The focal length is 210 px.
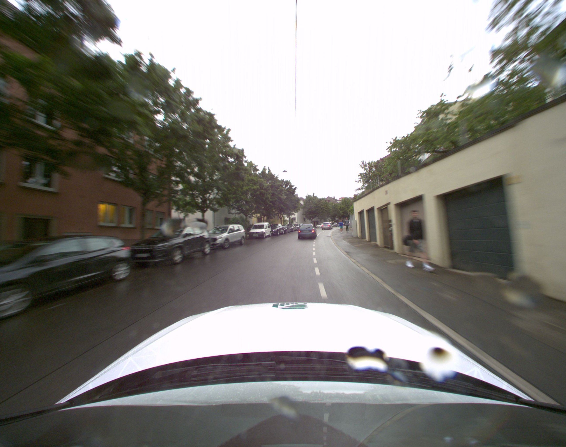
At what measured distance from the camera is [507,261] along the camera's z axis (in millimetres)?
4685

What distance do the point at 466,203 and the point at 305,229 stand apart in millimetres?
14285

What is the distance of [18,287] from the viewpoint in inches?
158

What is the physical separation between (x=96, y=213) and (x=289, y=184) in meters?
33.2

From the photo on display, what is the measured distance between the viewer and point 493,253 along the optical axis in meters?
5.00

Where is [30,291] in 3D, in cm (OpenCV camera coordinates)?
(-507, 135, 419)

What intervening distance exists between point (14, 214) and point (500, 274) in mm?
16572

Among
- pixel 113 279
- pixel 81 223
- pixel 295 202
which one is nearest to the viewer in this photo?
pixel 113 279

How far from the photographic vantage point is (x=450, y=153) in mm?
5893

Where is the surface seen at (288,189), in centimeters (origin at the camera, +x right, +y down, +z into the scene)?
(37, -637, 4116)

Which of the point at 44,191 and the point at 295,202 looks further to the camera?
the point at 295,202

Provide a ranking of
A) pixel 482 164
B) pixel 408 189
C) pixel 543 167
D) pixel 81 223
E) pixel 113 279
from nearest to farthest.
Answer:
pixel 543 167, pixel 482 164, pixel 113 279, pixel 408 189, pixel 81 223

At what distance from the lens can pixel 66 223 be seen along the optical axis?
1055 cm

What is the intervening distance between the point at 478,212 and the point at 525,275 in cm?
179

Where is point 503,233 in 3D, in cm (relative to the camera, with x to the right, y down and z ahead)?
(484, 24, 474)

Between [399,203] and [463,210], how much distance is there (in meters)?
3.82

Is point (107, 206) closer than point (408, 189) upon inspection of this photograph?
No

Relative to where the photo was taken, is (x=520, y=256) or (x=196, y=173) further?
(x=196, y=173)

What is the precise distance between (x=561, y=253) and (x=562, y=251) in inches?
1.7

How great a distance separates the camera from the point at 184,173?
46.4 feet

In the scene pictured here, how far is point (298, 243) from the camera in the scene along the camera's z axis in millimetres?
15829

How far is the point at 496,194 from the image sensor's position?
483 cm

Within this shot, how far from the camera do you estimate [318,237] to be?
829 inches
